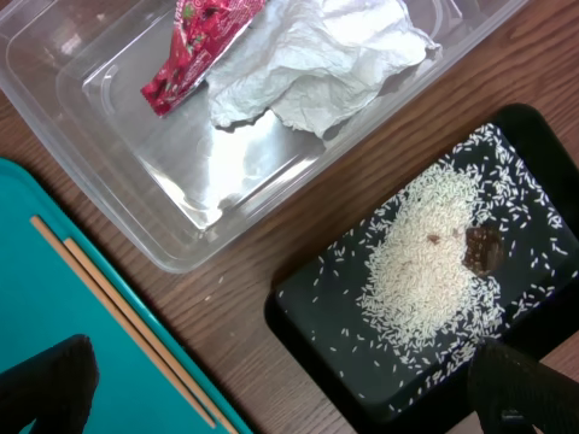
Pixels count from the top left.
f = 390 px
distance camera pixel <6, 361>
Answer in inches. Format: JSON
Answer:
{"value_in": 13.1}
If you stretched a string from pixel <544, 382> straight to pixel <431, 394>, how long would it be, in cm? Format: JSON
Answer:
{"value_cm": 33.1}
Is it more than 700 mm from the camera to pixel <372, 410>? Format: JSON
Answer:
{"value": false}
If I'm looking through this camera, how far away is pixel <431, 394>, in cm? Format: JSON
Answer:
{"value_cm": 36.1}
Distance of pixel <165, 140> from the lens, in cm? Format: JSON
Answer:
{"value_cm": 32.7}
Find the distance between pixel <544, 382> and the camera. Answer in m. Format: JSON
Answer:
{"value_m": 0.070}
